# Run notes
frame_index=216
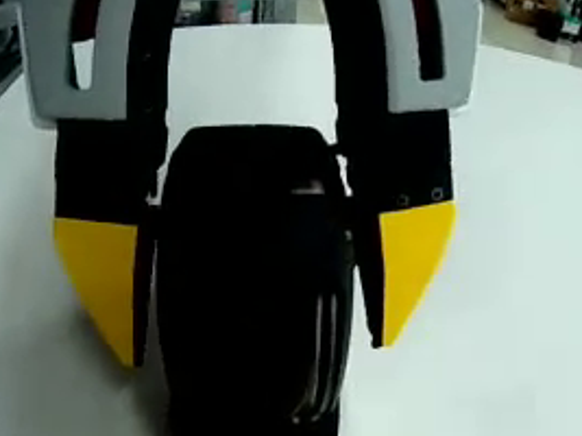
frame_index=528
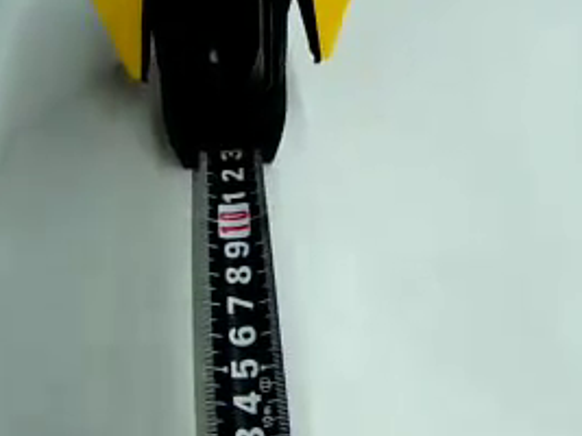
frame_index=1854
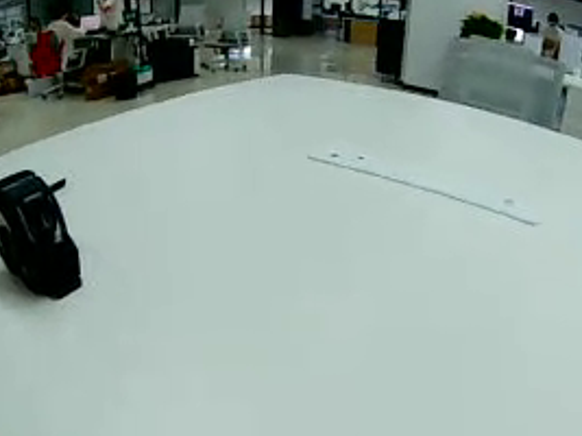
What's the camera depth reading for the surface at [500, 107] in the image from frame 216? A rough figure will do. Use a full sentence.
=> From the lens, the surface at [500, 107] in the image from frame 216 is about 35 centimetres away.
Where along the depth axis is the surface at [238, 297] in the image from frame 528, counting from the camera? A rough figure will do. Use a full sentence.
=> The depth of the surface at [238, 297] in the image from frame 528 is 13 centimetres.
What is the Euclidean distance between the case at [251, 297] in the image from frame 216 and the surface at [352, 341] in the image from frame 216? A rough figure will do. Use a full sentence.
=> Measured point to point, the case at [251, 297] in the image from frame 216 and the surface at [352, 341] in the image from frame 216 are 9 centimetres apart.
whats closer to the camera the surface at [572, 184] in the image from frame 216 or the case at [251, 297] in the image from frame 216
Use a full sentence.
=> Between the surface at [572, 184] in the image from frame 216 and the case at [251, 297] in the image from frame 216, the lens is nearest to the case at [251, 297] in the image from frame 216.
